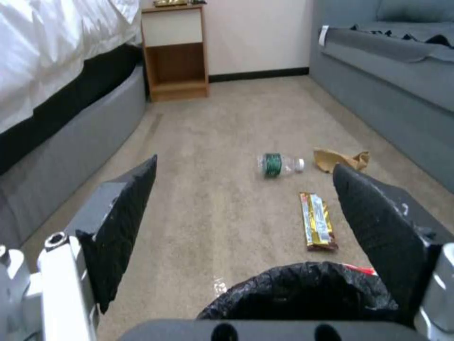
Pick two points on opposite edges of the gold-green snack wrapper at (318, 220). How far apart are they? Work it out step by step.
Actual size ≈ 7.8 cm
Endpoints: (303, 223), (329, 219)
Size in the image = √((329 − 303)² + (223 − 219)²) = 26 px
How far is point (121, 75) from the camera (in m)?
1.186
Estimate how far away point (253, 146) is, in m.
1.035
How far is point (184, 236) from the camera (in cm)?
65.3
